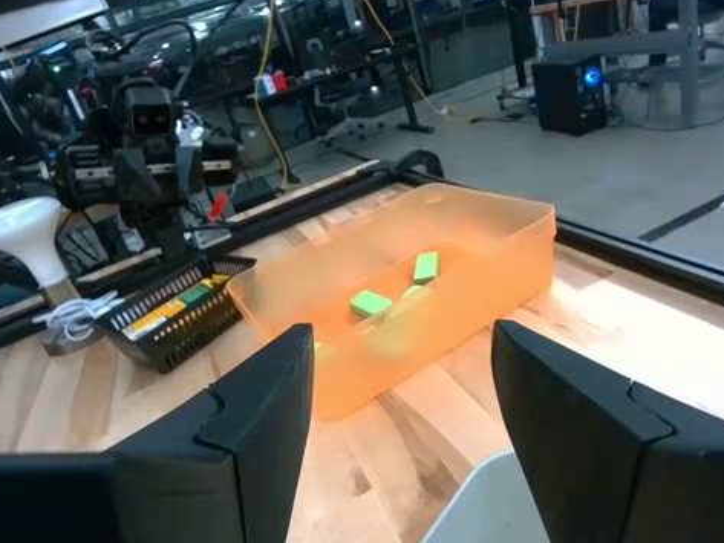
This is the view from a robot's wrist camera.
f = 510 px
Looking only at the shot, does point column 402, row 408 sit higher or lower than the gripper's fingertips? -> In the shot, point column 402, row 408 appears lower than the gripper's fingertips.
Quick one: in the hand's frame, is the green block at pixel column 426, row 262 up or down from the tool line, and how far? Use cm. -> Move 12.1 cm down.
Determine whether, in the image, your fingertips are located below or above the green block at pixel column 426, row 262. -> The fingertips appear below the green block at pixel column 426, row 262 in the image.
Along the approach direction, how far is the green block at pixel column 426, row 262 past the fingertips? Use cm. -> It's 38.7 cm.
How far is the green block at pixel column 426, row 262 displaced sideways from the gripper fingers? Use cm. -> From here, 5.2 cm right.
